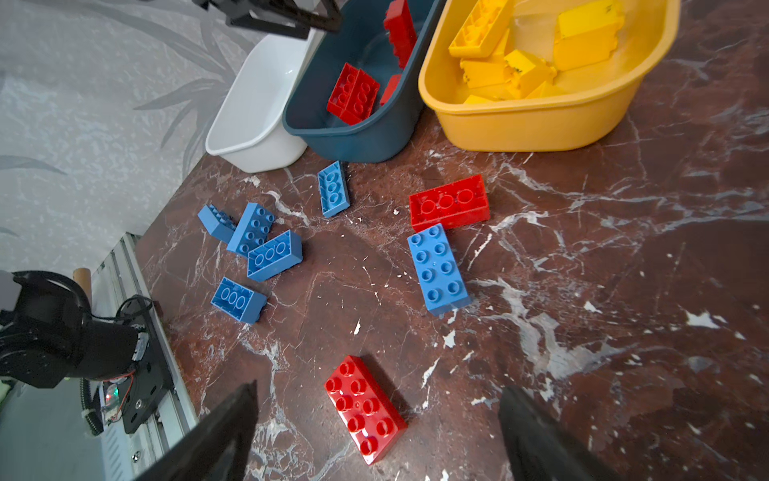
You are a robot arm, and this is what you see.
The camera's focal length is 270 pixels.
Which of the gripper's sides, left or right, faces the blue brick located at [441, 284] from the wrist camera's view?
right

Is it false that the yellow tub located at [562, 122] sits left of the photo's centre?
yes

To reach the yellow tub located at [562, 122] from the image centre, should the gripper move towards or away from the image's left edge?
away from

